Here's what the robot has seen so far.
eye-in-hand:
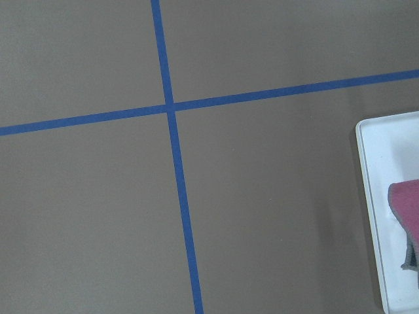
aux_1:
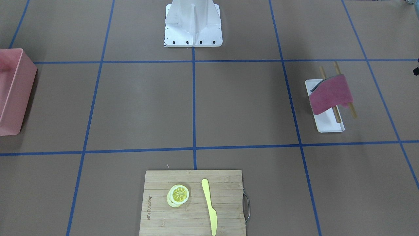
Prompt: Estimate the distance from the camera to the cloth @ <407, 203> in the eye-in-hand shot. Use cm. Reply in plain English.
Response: 28.2 cm or so.

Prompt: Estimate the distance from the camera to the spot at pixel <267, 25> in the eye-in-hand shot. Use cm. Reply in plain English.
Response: Its depth is about 37.0 cm.

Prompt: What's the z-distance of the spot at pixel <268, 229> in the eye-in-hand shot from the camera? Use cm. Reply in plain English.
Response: I'd say 36.6 cm.

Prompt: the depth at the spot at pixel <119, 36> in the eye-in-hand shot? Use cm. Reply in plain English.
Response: Looks like 36.6 cm.

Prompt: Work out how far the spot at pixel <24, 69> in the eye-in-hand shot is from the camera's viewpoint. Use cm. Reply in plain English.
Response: Looks like 36.3 cm.

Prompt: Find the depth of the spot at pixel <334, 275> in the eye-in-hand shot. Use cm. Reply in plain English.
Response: Looks like 36.7 cm.

